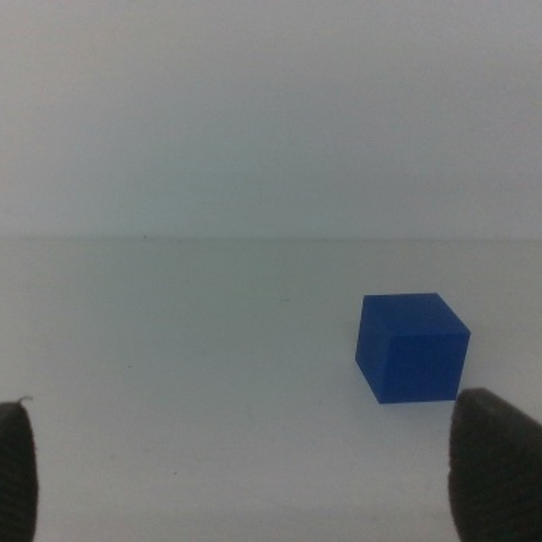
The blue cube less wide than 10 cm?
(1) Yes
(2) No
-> (1)
